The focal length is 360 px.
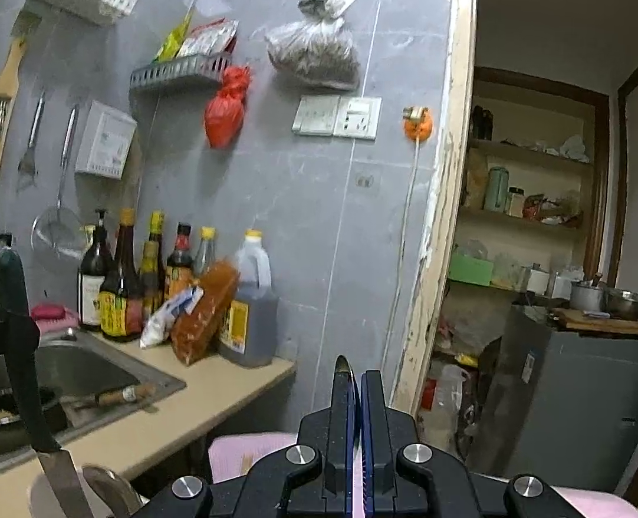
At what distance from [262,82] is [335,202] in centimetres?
34.7

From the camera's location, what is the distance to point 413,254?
651mm

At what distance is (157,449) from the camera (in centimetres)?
35.7

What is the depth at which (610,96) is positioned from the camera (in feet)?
4.529

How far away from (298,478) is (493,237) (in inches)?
79.17

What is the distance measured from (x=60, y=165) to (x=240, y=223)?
1.509 ft

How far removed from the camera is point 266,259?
67.9cm

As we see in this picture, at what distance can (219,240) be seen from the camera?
2.607 ft

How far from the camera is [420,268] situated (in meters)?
0.648

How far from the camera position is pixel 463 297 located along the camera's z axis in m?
1.862

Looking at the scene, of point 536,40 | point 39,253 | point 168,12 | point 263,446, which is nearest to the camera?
point 263,446

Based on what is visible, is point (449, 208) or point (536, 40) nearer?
point (449, 208)

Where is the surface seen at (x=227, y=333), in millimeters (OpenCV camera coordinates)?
(-178, 141, 672)

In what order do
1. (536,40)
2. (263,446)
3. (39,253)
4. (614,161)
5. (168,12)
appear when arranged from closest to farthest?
(263,446) → (39,253) → (168,12) → (614,161) → (536,40)

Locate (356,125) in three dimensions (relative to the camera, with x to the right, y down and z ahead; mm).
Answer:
(69, -262, 672)

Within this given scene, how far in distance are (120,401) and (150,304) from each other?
319 millimetres

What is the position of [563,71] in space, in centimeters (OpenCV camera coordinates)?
(131.9, -109.4, 148.2)

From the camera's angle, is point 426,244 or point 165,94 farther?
point 165,94

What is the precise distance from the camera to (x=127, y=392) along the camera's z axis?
43.1 cm

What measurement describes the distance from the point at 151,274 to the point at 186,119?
401 mm

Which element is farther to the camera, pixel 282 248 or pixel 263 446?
pixel 282 248

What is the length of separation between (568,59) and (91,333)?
2.413 m

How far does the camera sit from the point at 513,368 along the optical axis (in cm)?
110.9
